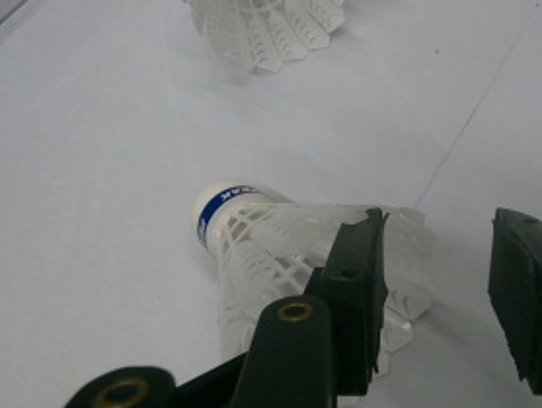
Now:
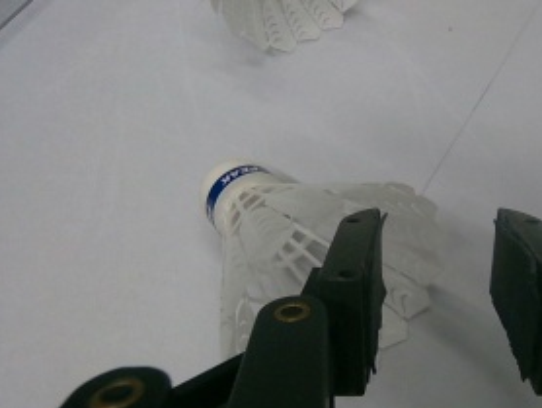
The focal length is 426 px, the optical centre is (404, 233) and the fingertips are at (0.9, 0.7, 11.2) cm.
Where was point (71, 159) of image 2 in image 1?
[52, 180]
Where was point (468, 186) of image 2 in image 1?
[461, 201]
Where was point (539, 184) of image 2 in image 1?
[532, 197]
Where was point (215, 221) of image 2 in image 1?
[207, 243]
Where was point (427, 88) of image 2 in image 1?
[415, 110]
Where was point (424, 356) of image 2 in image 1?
[425, 360]
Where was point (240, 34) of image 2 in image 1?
[225, 54]
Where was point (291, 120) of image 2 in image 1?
[278, 142]
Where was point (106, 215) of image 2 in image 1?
[90, 239]
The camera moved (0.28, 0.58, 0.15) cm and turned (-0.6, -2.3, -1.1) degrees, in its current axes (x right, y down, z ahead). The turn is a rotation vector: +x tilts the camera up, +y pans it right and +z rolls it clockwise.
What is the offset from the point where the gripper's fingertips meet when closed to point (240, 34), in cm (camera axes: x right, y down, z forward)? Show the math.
Same point in image 1: (225, 54)
Lens distortion: small, but the point shifts too little to triangulate reliably
Depth by eye ≈ 17.7 cm
Right of the camera ≈ -6.9 cm
Down from the camera ≈ -8.4 cm
From the fingertips = (right, down, depth) − fingertips = (-6.9, -8.4, 17.7) − (0.9, 0.7, 11.2) = (-7.8, -9.1, 6.5) cm
If I closed now, would that point be between the fingertips? no
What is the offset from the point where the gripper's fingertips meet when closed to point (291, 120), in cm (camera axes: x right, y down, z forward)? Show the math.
Same point in image 1: (278, 142)
Lens distortion: small
Corrected for the turn = (278, 142) rotated by (0.6, 2.3, 1.1) degrees = (298, 136)
Parallax in y = 136 − 120 = 16 px
Pixels from centre = 136 − 233 = -97 px
Depth = (focal length × move down − pixels from centre × move ahead) / parallax = (426 × 0.58 − (-97) × 0.15) / 16 = (247.08 − (-14.55)) / 16 = 261.63 / 16 = 16.4 cm
Right of the camera = (x − centre x) × depth / focal length = (291 − 404) × 16.4 / 426 = -4.4 cm
Down from the camera = (y − centre y) × depth / focal length = (120 − 233) × 16.4 / 426 = -4.4 cm
From the fingertips = (right, down, depth) − fingertips = (-4.4, -4.4, 16.4) − (0.9, 0.7, 11.2) = (-5.3, -5.1, 5.2) cm
If I closed now, would that point be between the fingertips? no
